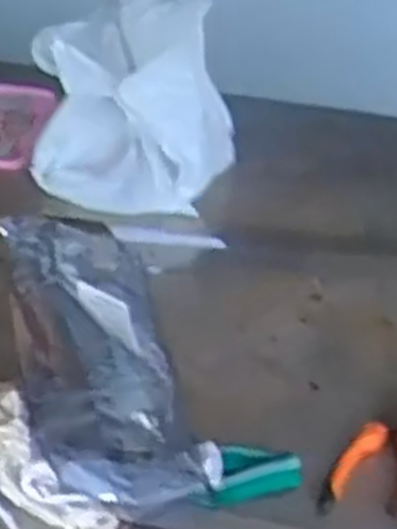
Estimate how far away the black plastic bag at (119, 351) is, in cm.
89.4
